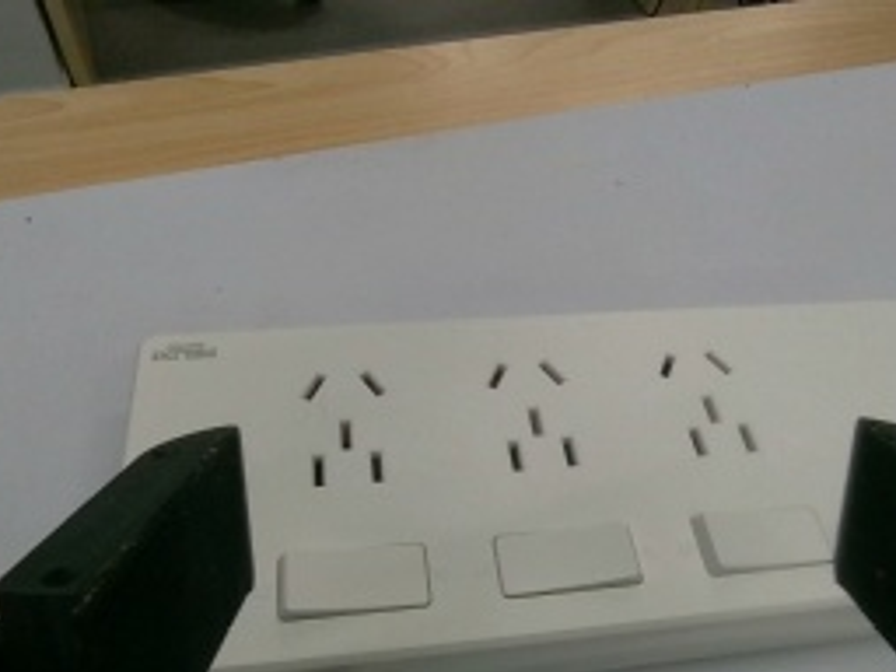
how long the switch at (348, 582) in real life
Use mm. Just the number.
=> 29
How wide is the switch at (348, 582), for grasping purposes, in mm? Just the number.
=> 13
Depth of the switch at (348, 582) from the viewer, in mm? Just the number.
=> 151
